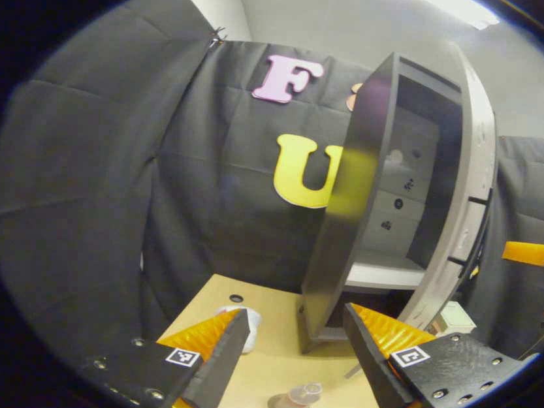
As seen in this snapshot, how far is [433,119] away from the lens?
0.566 metres

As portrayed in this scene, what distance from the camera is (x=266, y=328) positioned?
0.614 m

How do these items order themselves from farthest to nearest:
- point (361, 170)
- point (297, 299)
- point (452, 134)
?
point (297, 299) → point (452, 134) → point (361, 170)

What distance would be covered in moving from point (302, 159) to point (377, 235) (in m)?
0.470

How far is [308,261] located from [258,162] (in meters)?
0.543

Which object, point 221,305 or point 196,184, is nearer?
point 221,305

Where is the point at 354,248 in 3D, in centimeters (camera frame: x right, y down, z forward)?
(16.8, 10.4, 39.3)

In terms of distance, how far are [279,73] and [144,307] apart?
152.8 cm

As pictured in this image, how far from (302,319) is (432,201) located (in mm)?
727

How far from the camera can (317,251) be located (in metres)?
0.681

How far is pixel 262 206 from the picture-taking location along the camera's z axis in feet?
2.918

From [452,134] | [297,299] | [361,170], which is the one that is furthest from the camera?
[297,299]

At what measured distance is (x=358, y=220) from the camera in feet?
1.317

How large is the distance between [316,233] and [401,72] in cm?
76.5

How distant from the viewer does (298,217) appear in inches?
34.73

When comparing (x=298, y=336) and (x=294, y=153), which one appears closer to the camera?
(x=298, y=336)

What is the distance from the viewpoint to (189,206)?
2.900 ft

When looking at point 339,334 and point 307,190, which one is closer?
point 339,334

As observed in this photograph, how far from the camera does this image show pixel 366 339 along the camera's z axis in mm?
82

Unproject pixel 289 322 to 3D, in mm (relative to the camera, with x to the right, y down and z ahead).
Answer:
(53, 506, 670)

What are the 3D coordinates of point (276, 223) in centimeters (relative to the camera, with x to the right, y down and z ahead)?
(1.9, 9.6, 89.2)

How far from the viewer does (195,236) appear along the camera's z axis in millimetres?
911

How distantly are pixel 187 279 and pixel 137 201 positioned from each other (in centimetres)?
48.6
